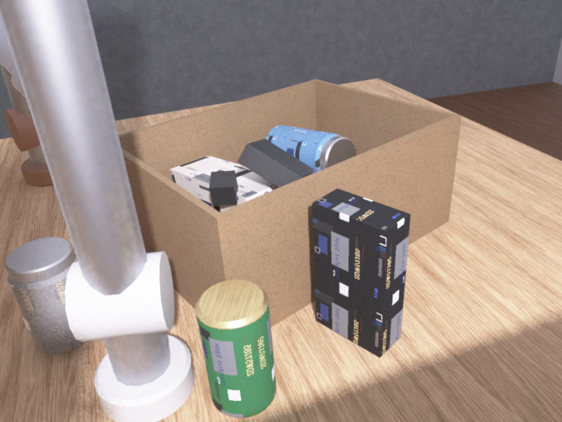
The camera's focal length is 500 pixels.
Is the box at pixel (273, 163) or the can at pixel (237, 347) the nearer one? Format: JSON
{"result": "can"}
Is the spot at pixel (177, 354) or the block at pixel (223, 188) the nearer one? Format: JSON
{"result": "spot at pixel (177, 354)"}
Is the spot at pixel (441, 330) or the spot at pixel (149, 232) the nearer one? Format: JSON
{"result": "spot at pixel (441, 330)"}
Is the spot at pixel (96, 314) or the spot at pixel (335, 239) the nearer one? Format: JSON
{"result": "spot at pixel (96, 314)"}
